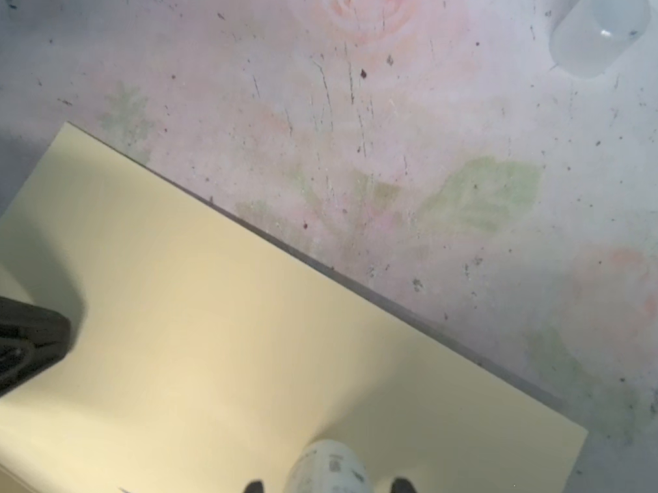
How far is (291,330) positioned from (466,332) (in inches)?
2.56

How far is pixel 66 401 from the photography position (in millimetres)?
154

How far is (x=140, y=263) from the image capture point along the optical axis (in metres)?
0.164

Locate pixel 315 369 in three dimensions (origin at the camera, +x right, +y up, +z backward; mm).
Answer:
(-5, -41, -157)

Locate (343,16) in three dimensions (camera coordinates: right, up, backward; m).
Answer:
(0.006, 0.091, -0.187)

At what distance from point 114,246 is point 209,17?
9.8 centimetres

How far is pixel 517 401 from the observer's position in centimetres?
15.6

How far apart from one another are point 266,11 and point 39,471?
18.5cm

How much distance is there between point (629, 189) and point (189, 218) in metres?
0.173

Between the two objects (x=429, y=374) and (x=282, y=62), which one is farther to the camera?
(x=282, y=62)

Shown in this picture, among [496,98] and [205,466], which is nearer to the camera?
[205,466]

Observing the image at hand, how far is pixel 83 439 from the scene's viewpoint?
15.2 cm

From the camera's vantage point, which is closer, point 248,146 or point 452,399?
point 452,399

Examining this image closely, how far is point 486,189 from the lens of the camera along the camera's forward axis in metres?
0.176

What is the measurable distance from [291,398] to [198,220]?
0.232ft

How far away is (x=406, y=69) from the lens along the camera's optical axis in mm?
184

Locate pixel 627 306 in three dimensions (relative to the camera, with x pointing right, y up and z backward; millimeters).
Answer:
(113, -21, -169)

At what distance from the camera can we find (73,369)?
0.156 meters

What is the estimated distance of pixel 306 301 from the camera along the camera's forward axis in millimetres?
161

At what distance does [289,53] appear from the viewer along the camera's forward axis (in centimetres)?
18.3

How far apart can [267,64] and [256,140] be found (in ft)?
0.105
